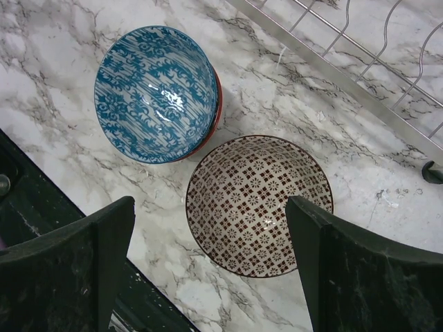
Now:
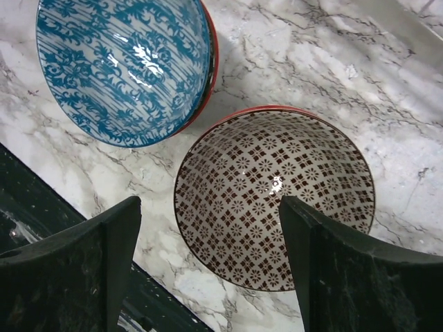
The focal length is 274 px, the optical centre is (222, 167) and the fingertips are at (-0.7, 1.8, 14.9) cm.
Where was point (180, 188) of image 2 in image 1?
[191, 191]
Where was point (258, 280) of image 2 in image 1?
[248, 269]
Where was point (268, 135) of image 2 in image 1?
[257, 158]
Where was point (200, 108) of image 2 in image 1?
[207, 138]
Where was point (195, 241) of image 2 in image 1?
[200, 235]
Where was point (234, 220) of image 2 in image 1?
[230, 226]
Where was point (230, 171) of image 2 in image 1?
[228, 187]
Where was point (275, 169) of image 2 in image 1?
[263, 186]
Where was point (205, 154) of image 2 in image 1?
[210, 168]
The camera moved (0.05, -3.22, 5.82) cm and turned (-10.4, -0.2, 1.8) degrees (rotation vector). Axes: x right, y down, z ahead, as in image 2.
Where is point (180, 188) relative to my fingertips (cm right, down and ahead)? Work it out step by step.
Match in image 1: (191, 191)
Lens distortion: small
With the camera's turn undone = (191, 191) rotated by (10.4, 0.2, -1.8) degrees = (192, 142)
Disparity in y = 142 - 188 = -46 px
Pixels from centre = 142 - 167 = -25 px
Depth = (focal length * move down - pixels from centre * move ahead) / disparity = (274 * (-3.22) - (-25) * 5.82) / (-46) = (-882.28 - (-145.5)) / (-46) = -736.78 / (-46) = 16.0 cm
Right of the camera = (x - centre x) * depth / focal length = (180 - 222) * 16.0 / 274 = -2.5 cm
Down from the camera = (y - centre y) * depth / focal length = (188 - 167) * 16.0 / 274 = 1.2 cm
Offset = (right, down, depth) - fingertips = (-2.5, 1.2, 16.0) - (-0.7, 1.8, 14.9) = (-1.8, -0.6, 1.1) cm
Is that point where the fingertips would close? maybe
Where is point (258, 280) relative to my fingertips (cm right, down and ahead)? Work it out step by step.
Match in image 1: (248, 269)
Lens distortion: small
With the camera's turn undone = (248, 269) rotated by (10.4, 0.2, -1.8) degrees = (250, 215)
Disparity in y = 215 - 280 = -65 px
Pixels from centre = 215 - 167 = 48 px
Depth = (focal length * move down - pixels from centre * move ahead) / disparity = (274 * (-3.22) - 48 * 5.82) / (-65) = (-882.28 - 279.36) / (-65) = -1161.64 / (-65) = 17.9 cm
Right of the camera = (x - centre x) * depth / focal length = (258 - 222) * 17.9 / 274 = 2.4 cm
Down from the camera = (y - centre y) * depth / focal length = (280 - 167) * 17.9 / 274 = 7.4 cm
Offset = (right, down, depth) - fingertips = (2.4, 7.4, 17.9) - (-0.7, 1.8, 14.9) = (3.1, 5.6, 3.0) cm
Is that point where the fingertips would close? no
